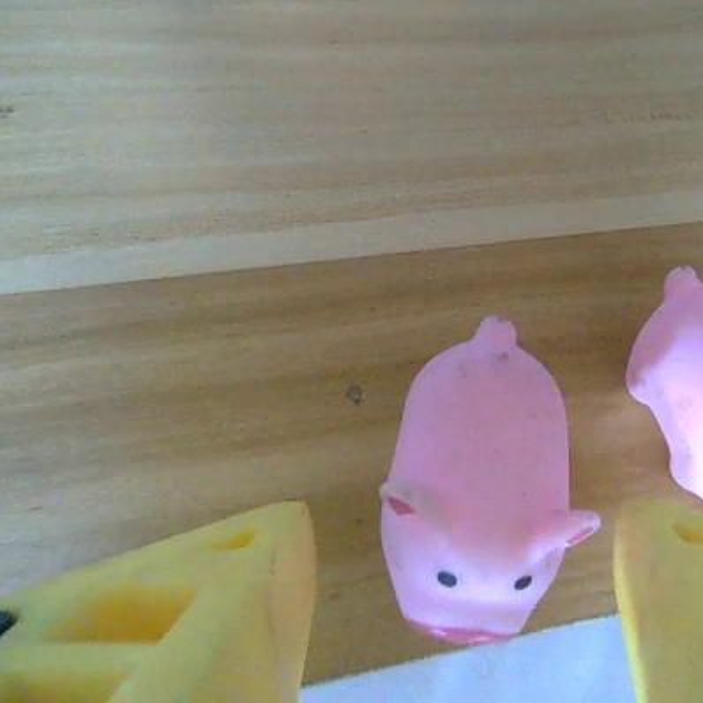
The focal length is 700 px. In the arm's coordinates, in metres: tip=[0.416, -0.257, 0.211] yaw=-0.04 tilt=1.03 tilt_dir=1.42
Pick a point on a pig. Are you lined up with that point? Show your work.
Pig: pixel (479, 465)
Going straight down, the gripper lands at: (456, 547)
Error right in the image ≈ 0.004 m
Error up in the image ≈ 0.012 m
Image right, in the arm's axes = (cos(yaw), sin(yaw)) = (cos(-0.04), sin(-0.04)) = (0.999, -0.040)
Image up, in the arm's axes = (-sin(yaw), cos(yaw)) = (0.040, 0.999)
Move = error right * image right + error up * image up = 0.004 * (0.999, -0.040) + 0.012 * (0.040, 0.999) = (0.004, 0.012) m
New position = tip + move = (0.416, -0.257) + (0.004, 0.012) = (0.420, -0.245) m
Distance to move = sqrt(0.004^2 + 0.012^2) = 0.013 m
Lined up (within 0.02 m)? 0.013 < 0.02, so yes
